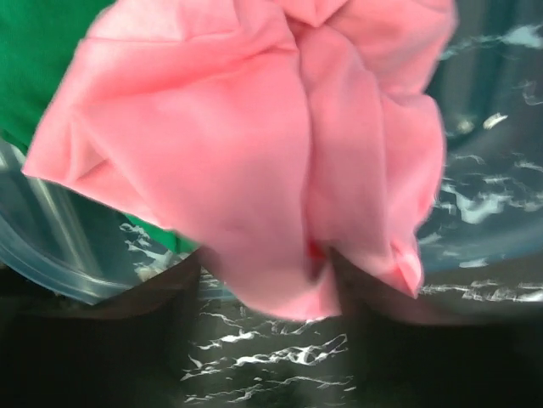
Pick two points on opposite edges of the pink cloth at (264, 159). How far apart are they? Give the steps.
True span: about 20.6 cm
Opposite edges: (27, 159), (443, 159)
Span in pixels = 443 - 27 = 416 px
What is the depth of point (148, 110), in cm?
13.6
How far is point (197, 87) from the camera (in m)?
0.141
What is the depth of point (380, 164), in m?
0.151
